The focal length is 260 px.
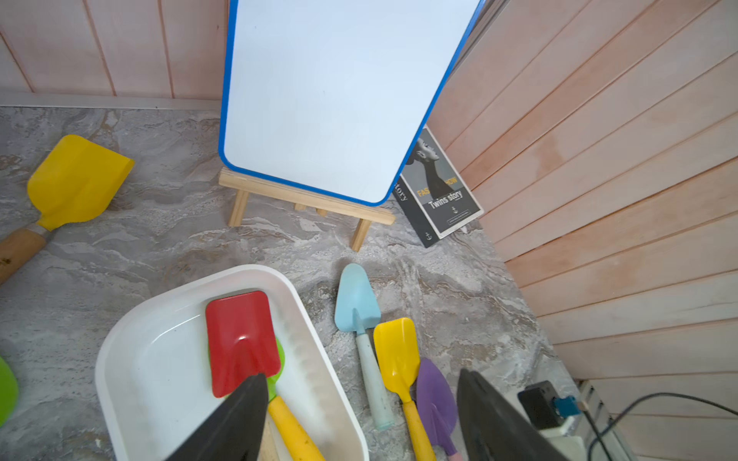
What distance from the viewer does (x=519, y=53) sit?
1.711 feet

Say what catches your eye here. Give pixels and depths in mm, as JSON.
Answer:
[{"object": "red shovel", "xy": [239, 339], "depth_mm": 279}, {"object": "green shovel", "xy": [293, 431], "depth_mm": 263}]

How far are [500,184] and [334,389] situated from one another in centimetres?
55.5

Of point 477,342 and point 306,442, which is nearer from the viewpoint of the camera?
point 306,442

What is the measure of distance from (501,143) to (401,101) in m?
0.414

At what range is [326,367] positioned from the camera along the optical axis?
0.266 meters

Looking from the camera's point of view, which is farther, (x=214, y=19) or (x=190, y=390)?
(x=214, y=19)

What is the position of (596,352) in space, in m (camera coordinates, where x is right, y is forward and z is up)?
(0.494, 0.543, -0.229)

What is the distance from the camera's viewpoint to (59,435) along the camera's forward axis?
211mm

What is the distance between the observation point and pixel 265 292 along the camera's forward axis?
0.309 metres

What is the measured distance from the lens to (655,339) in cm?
47.2

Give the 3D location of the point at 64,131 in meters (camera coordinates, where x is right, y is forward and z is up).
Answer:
(-0.346, 0.300, 0.114)

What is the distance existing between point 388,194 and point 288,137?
143mm

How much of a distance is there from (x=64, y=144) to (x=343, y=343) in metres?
0.378

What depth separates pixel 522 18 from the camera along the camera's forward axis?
1.648 ft

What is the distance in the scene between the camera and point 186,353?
0.268 meters

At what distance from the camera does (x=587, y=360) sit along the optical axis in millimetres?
557

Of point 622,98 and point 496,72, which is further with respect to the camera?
point 496,72
